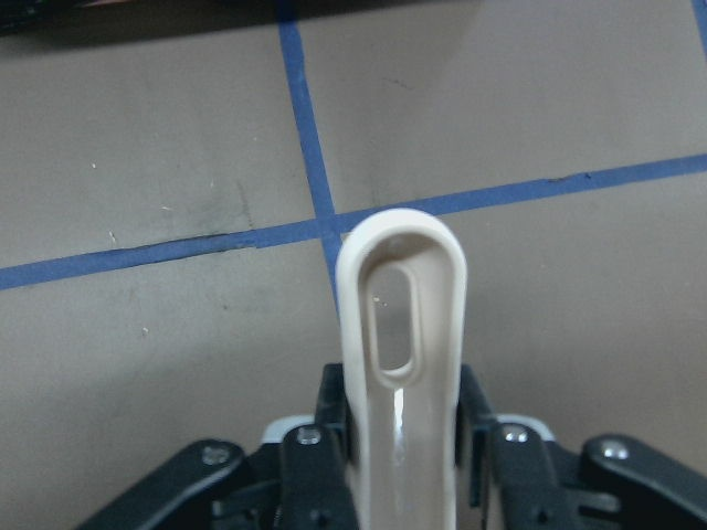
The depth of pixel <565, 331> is 27.1 centimetres.
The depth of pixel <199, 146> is 26.0 centimetres.
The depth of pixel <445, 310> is 14.1 centimetres.
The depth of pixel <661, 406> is 27.2 centimetres.
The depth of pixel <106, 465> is 23.9 centimetres.
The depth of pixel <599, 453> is 10.3 centimetres.
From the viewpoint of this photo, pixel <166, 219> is 25.5 centimetres away.
